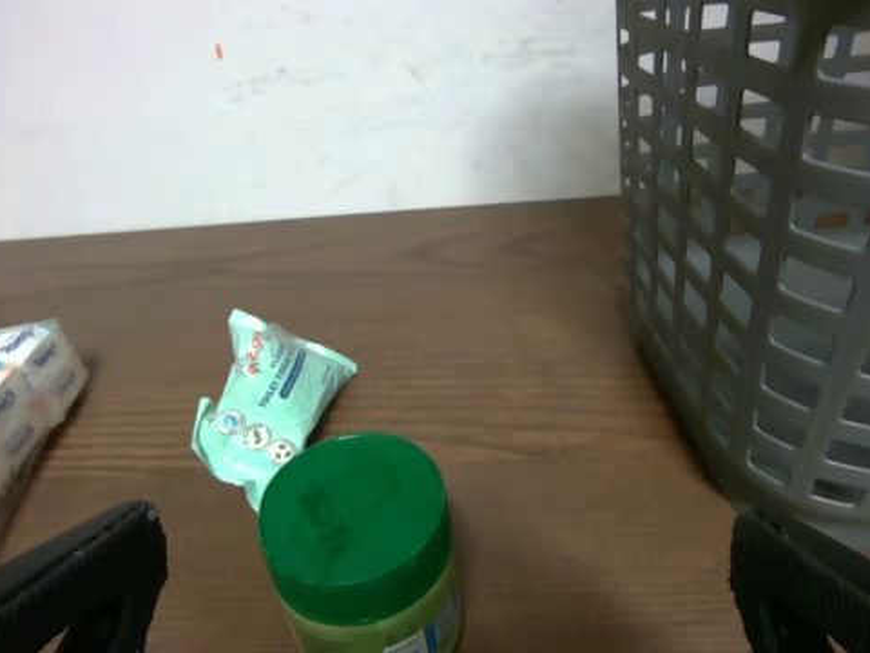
Measured along the approach axis, the fingertips are short of the mint-green sachet by 221 millimetres.
Measured left/right from the fingertips, the green-lidded jar sits 30 millimetres left.
With respect to the fingers, the mint-green sachet is located on the left.
